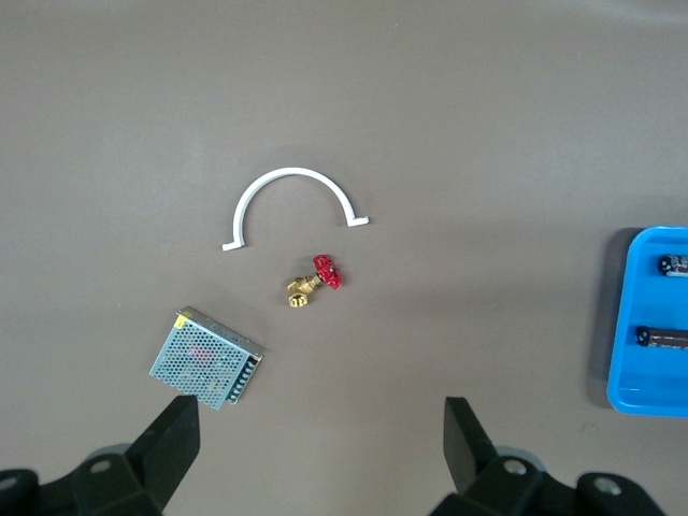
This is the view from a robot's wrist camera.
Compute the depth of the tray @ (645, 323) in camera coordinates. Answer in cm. 58.9
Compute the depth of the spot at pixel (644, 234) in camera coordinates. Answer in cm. 54.1
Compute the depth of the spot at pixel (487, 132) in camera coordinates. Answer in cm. 55.8
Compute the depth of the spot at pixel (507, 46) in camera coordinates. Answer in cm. 54.3
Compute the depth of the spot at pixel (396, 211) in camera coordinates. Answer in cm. 57.4
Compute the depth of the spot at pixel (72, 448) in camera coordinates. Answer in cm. 62.9
